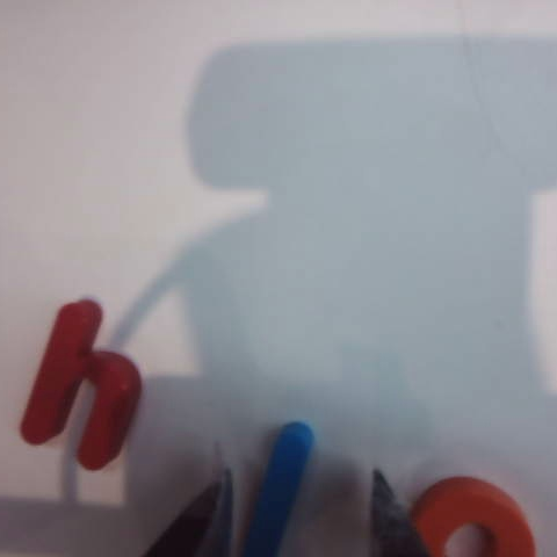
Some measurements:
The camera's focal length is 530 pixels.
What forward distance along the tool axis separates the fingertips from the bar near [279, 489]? Approx. 0.005 m.
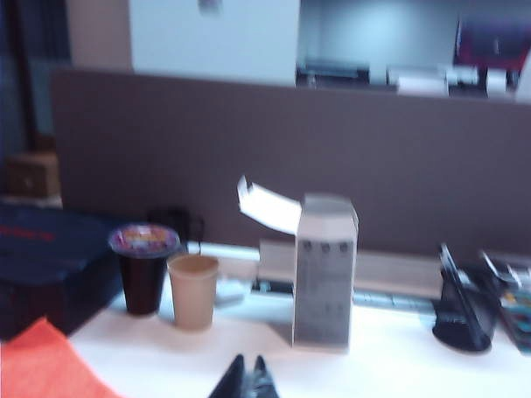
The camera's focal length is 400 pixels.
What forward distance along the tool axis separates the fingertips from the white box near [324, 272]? Approx. 0.348 m.
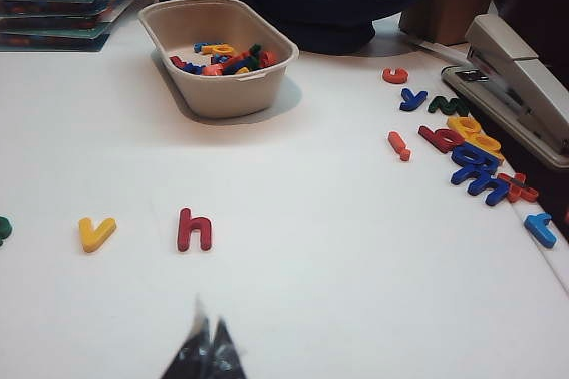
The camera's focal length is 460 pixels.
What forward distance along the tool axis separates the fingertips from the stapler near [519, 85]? Approx. 0.277 m.
